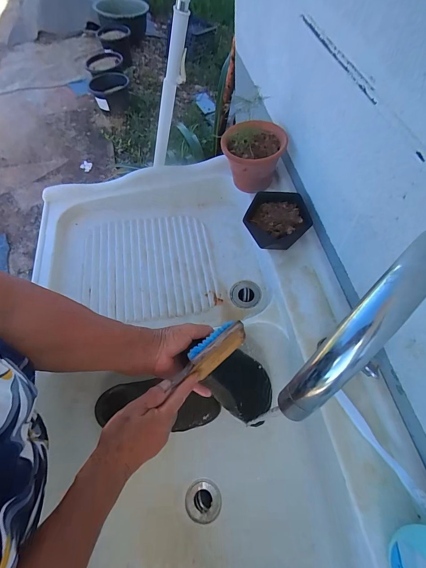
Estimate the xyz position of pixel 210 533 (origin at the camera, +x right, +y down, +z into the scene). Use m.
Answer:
(-0.005, 0.455, 0.522)

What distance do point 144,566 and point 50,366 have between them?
1.367ft

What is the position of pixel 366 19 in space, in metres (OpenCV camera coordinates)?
(0.166, -0.286, 0.309)

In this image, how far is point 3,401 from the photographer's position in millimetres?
228

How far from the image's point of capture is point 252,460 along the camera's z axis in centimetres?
56.5

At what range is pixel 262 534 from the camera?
1.688 feet

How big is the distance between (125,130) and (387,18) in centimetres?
234.5

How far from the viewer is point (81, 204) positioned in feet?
2.305

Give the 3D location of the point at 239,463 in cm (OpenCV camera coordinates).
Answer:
(5.2, 35.5, 56.6)

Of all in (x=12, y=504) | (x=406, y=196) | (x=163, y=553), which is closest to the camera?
(x=12, y=504)

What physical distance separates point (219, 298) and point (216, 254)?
12.6cm

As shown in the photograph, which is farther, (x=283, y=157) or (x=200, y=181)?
(x=200, y=181)

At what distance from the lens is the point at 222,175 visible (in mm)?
698

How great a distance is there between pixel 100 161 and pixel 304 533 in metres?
2.265

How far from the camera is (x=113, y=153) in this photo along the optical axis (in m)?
2.114

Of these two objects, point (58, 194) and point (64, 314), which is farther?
point (58, 194)

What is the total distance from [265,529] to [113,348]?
451 millimetres

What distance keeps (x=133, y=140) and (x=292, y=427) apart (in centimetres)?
225.4

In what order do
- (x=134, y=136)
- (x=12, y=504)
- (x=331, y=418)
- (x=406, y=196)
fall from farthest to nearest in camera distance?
(x=134, y=136) → (x=331, y=418) → (x=406, y=196) → (x=12, y=504)

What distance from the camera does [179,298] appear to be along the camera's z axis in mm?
614

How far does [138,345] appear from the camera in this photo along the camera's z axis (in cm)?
38.4

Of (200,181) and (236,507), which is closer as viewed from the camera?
(236,507)

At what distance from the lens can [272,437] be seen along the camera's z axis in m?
0.569
